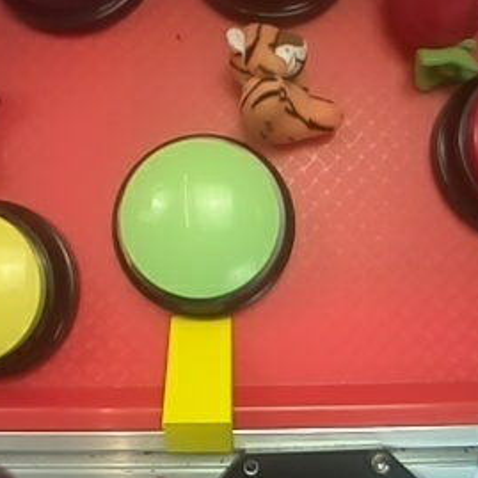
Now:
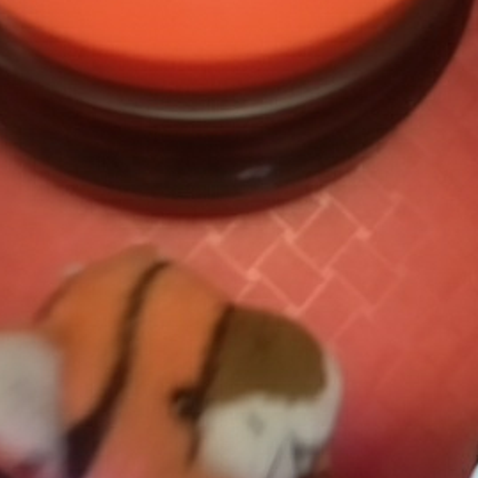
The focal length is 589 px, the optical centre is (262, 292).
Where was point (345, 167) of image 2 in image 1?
[316, 12]
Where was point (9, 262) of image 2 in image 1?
[215, 42]
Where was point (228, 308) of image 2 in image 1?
[280, 32]
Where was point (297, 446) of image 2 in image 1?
[295, 57]
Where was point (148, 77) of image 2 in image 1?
out of view
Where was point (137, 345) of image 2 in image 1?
[260, 34]
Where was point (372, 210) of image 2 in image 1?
[326, 28]
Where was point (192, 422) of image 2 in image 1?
[272, 48]
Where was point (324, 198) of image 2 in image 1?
[311, 25]
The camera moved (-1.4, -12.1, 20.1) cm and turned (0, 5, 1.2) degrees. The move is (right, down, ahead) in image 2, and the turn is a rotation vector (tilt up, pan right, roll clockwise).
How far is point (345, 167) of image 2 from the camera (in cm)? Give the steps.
In image 1: (316, 12)
Lens distortion: too large to triangulate
Depth ≈ 8.6 cm
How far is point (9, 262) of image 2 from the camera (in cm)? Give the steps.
In image 1: (215, 42)
Lens distortion: small
Corrected for the turn = (215, 42) rotated by (0, -5, -1.2) degrees = (157, 41)
Parallax in y = 41 - 262 = -221 px
Pixels from centre = 41 - 292 = -251 px
Depth = (focal length · move down - pixels from centre · move ahead) / parallax = (589 · (-12.1) - (-251) · 20.1) / (-221) = (-7126.9 - (-5045.1)) / (-221) = -2081.8 / (-221) = 9.4 cm
